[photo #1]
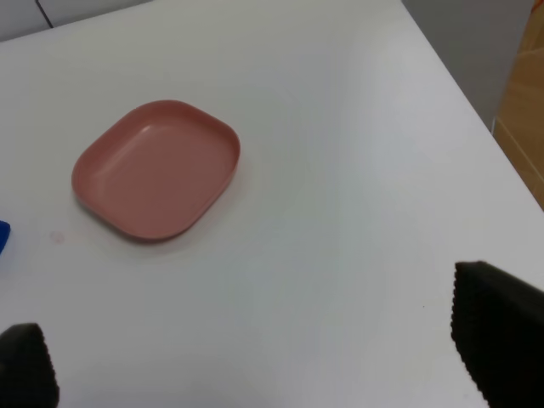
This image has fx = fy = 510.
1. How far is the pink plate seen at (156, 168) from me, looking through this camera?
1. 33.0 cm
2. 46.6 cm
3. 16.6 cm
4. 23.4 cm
2.
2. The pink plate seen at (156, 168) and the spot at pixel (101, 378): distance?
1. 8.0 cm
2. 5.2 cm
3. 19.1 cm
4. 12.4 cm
3.
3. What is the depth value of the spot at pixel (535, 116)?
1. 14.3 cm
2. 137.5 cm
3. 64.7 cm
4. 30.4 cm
2.
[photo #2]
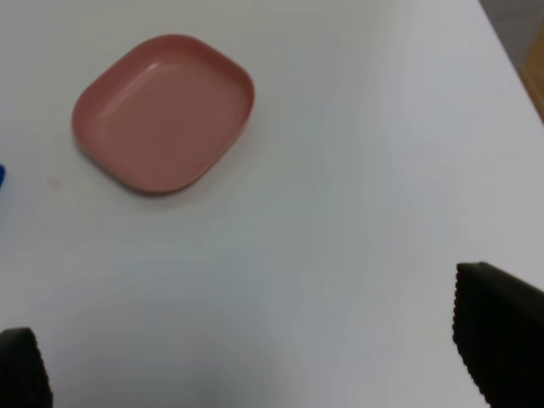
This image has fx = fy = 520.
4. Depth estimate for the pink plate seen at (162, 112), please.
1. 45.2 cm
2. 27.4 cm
1.
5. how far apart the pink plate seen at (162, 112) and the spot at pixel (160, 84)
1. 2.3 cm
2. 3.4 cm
2.
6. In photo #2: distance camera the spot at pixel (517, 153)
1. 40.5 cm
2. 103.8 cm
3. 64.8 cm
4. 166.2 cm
1.
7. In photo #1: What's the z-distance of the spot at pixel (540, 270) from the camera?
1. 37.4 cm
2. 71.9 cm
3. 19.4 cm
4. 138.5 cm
1.
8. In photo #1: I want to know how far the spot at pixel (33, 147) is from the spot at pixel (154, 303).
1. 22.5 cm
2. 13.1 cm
1.
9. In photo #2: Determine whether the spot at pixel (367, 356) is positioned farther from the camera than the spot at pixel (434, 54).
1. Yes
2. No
2.
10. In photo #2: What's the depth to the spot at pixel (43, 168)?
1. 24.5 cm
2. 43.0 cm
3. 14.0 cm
2.
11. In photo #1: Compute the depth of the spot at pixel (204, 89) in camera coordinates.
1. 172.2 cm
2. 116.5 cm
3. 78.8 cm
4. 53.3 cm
4.
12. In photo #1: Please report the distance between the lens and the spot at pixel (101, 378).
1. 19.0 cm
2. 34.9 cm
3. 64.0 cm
2.
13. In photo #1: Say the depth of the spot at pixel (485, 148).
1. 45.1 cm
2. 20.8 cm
1.
